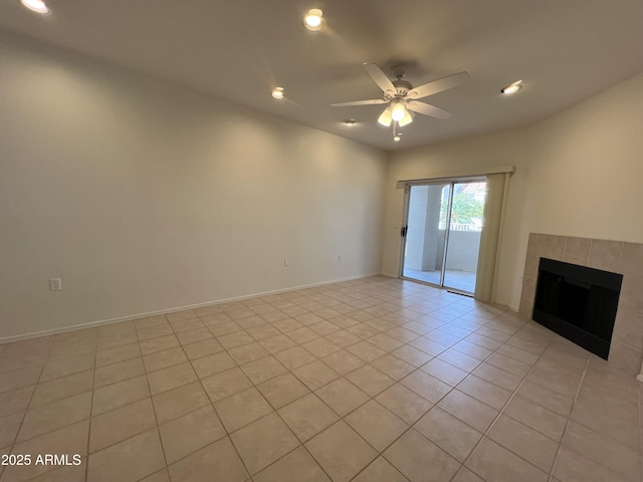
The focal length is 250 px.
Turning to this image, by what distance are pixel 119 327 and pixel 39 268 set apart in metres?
0.91

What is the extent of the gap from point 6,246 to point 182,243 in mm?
1418

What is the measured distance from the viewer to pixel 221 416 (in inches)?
63.2

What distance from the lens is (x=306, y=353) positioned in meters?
2.36

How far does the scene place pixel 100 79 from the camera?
99.8 inches

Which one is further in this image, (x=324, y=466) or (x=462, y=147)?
(x=462, y=147)

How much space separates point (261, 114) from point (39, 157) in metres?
2.42

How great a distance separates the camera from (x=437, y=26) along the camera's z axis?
6.02 feet

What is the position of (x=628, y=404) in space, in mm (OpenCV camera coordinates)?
(2301, 1224, 1868)

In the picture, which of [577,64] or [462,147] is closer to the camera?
[577,64]

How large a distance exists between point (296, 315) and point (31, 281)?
2.66 meters

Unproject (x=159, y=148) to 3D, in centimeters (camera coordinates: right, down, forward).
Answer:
(-189, -108, 291)

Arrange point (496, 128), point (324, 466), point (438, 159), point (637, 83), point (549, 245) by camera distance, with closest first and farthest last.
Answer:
point (324, 466) < point (637, 83) < point (549, 245) < point (496, 128) < point (438, 159)

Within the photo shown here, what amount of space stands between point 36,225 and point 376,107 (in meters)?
3.87

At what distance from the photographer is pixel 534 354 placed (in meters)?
2.50

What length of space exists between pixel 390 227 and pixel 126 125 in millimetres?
4745

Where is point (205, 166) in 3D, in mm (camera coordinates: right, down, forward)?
(-1504, -970, 3230)

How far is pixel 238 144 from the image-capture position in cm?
346

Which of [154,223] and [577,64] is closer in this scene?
[577,64]

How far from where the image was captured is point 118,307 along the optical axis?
111 inches

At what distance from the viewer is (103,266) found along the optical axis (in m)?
2.70

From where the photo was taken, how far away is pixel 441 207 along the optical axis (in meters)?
5.15

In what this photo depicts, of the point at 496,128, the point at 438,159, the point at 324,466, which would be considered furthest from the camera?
the point at 438,159
